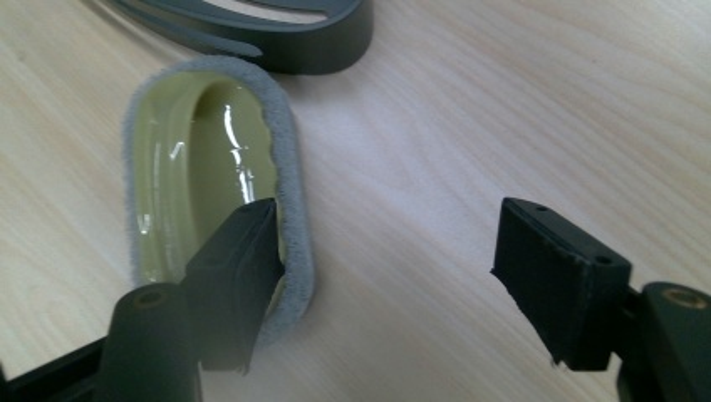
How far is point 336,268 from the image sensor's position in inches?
7.09

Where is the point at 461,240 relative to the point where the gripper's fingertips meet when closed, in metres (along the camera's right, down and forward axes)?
(0.044, 0.013, 0.067)

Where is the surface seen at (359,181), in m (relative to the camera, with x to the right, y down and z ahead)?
(0.002, -0.009, 0.184)

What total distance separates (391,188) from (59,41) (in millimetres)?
198

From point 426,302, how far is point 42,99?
22.9 centimetres

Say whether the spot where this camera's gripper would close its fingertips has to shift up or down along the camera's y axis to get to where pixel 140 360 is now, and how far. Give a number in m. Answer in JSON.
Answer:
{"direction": "down", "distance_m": 0.017}

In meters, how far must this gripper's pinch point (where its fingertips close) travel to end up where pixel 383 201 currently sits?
0.070

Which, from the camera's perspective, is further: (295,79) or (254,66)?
(295,79)

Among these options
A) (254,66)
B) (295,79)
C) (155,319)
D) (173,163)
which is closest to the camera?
(155,319)

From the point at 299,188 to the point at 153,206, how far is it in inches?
2.42

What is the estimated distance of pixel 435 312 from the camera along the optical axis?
6.95 inches

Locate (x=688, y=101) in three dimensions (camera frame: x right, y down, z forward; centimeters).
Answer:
(16.5, -4.9, 17.9)

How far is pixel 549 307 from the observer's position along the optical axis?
78 millimetres

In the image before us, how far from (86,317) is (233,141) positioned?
0.120 metres

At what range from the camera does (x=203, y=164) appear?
0.505 ft

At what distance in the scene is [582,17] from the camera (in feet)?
0.609

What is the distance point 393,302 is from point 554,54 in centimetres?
15.0

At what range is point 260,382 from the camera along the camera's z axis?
0.176m

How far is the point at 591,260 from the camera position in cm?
6.8

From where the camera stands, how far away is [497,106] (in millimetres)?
184

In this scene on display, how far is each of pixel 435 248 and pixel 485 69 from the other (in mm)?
95

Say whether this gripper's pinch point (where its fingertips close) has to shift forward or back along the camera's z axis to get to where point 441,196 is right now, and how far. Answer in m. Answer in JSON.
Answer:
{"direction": "forward", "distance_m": 0.069}

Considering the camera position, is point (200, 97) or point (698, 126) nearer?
point (200, 97)

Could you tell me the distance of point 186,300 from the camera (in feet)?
0.220

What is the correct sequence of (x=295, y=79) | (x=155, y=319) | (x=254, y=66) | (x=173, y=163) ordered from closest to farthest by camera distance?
(x=155, y=319) → (x=173, y=163) → (x=254, y=66) → (x=295, y=79)

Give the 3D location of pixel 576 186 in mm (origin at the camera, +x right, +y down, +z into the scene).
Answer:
(109, -7, 179)

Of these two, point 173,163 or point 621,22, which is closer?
point 173,163
